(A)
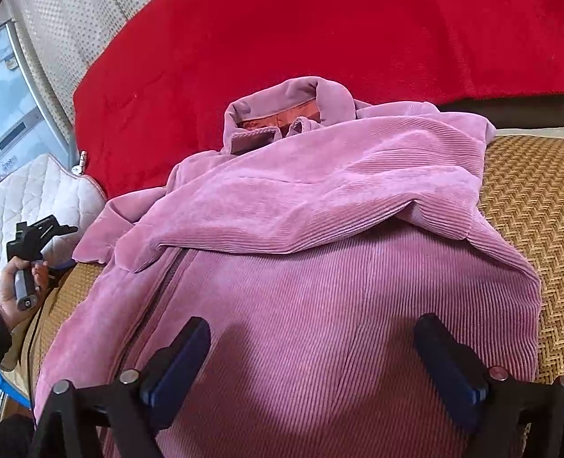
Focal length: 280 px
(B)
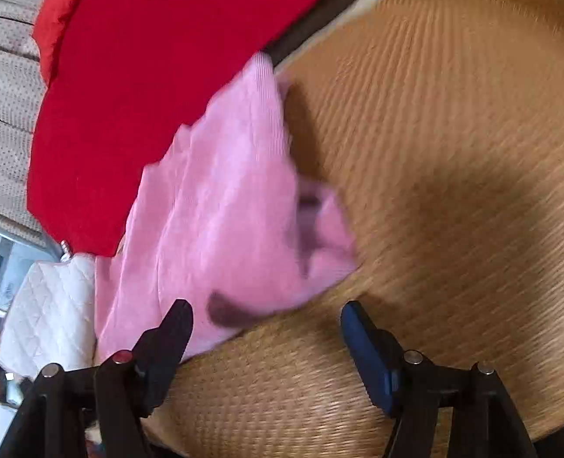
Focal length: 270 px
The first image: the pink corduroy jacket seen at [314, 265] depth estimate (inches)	5.9
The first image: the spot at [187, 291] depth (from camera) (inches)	6.6
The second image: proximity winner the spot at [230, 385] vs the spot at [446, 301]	spot at [446, 301]
